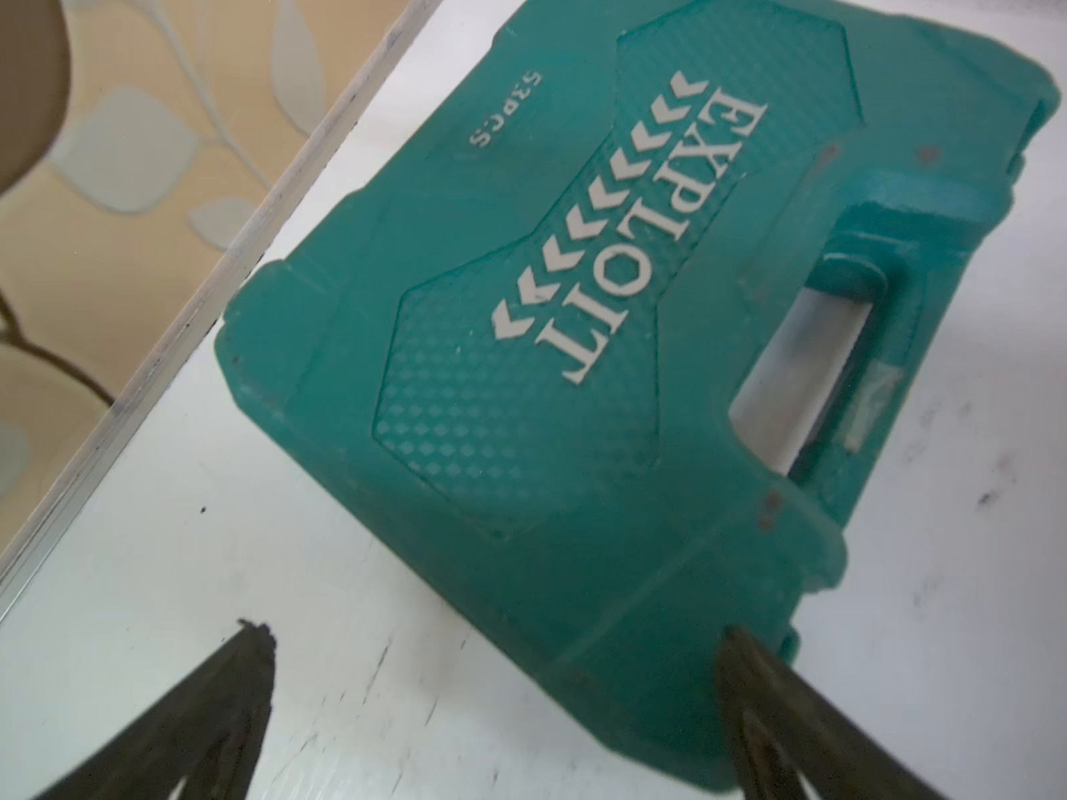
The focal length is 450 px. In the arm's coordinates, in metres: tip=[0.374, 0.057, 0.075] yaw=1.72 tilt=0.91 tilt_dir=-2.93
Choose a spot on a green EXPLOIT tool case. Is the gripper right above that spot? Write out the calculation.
Green EXPLOIT tool case: at (494, 354)
Where the gripper would land: (500, 646)
Gap right in the picture ≈ -0.001 m
Gap up in the picture ≈ 0.074 m
Picture right, in the arm's axes = (cos(yaw), sin(yaw)) = (cos(1.72), sin(1.72)) = (-0.149, 0.989)
Picture up, in the arm's axes = (-sin(yaw), cos(yaw)) = (-0.989, -0.149)
Move = gap right × picture right + gap up × picture up = -0.001 × (-0.149, 0.989) + 0.074 × (-0.989, -0.149) = (-0.073, -0.012) m
Target = tip + move = (0.374, 0.057) + (-0.073, -0.012) = (0.301, 0.045) m
Distance to move = √((-0.073)² + (-0.012)²) = 0.074 m
Lined up (within 0.02 m)? 0.074 ≥ 0.02, so no
